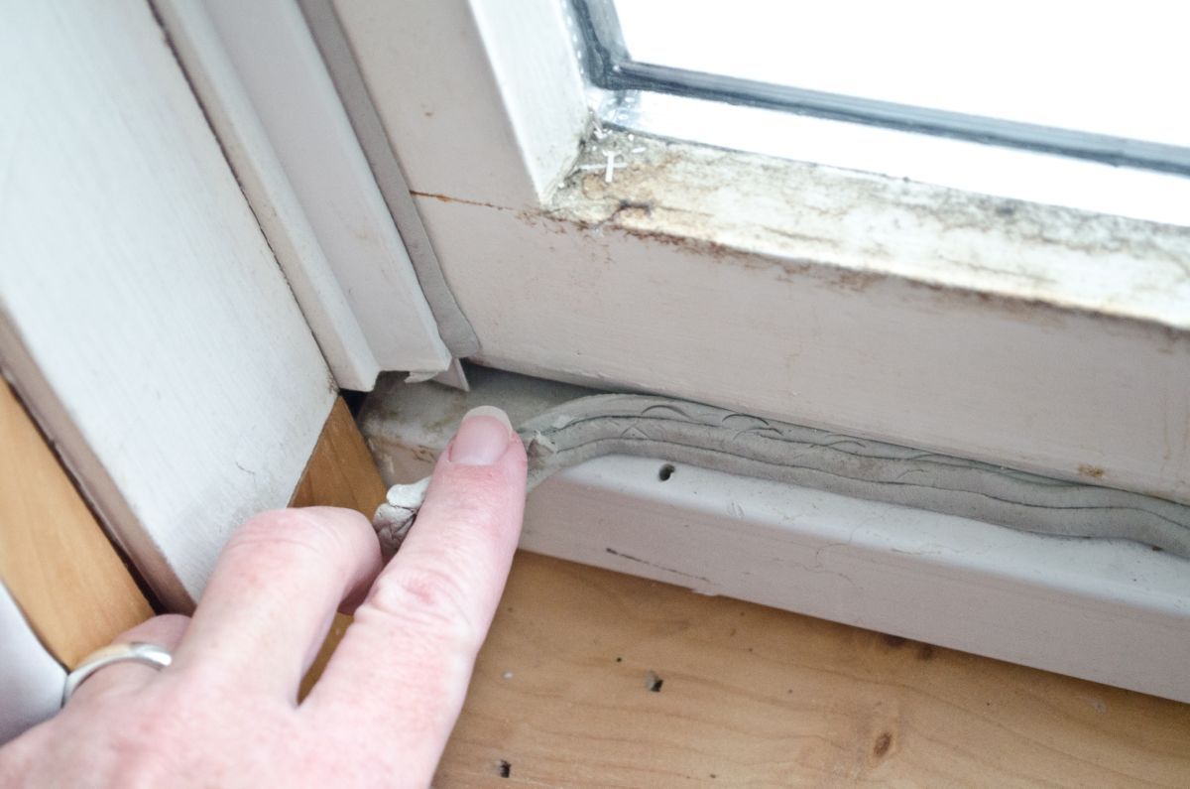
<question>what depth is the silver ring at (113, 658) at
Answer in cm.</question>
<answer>31.5 cm.</answer>
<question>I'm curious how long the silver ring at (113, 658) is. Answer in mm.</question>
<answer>Roughly 19 mm.</answer>
